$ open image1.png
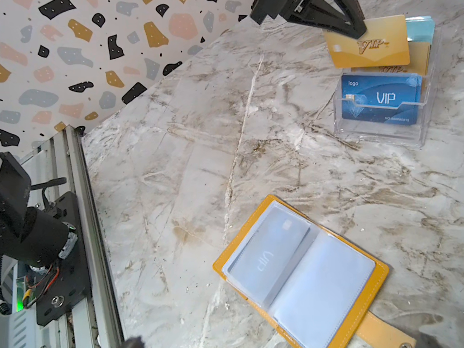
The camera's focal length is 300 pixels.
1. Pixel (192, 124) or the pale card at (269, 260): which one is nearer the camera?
the pale card at (269, 260)
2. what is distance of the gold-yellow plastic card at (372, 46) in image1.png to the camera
approx. 0.307 meters
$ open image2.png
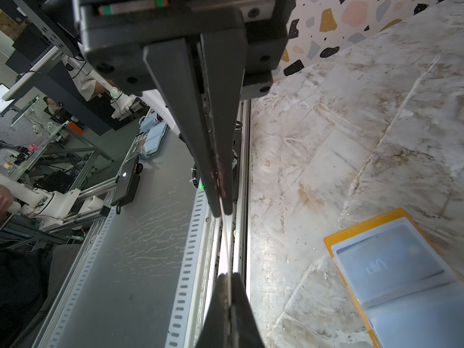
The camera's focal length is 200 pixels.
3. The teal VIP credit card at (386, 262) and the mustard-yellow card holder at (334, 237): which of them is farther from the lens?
the mustard-yellow card holder
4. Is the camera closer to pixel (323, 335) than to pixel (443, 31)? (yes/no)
yes
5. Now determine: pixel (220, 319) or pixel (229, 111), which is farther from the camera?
pixel (229, 111)
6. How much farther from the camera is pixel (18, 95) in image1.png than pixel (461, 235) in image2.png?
0.435 meters
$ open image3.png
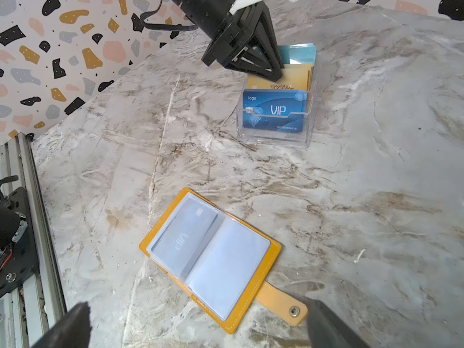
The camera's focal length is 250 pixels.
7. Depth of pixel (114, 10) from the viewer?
approx. 0.579 meters
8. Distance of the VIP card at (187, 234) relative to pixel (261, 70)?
approx. 0.231 meters
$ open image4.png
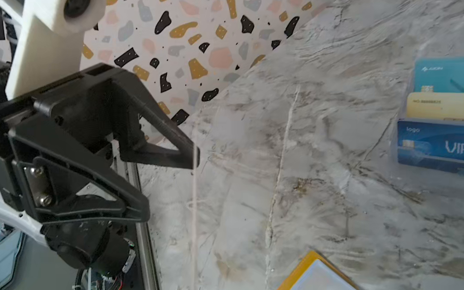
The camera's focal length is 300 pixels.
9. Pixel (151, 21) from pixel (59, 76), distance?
approx. 0.503 meters
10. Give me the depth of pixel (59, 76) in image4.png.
approx. 0.181 meters
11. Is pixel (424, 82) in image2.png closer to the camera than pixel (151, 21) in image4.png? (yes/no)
yes
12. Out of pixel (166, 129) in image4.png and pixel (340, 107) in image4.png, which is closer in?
pixel (166, 129) in image4.png
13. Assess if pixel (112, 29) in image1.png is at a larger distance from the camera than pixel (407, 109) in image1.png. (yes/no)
yes
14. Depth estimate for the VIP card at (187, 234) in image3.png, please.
approx. 0.313 meters
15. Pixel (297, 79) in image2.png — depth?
approx. 0.515 meters
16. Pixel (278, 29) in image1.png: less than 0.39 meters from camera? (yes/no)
no
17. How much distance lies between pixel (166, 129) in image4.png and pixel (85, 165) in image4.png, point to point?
approx. 0.060 meters
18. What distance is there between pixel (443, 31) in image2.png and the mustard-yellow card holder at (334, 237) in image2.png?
approx. 0.425 meters
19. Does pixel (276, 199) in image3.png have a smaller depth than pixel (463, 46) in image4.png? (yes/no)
yes
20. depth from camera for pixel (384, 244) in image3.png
approx. 0.277 meters
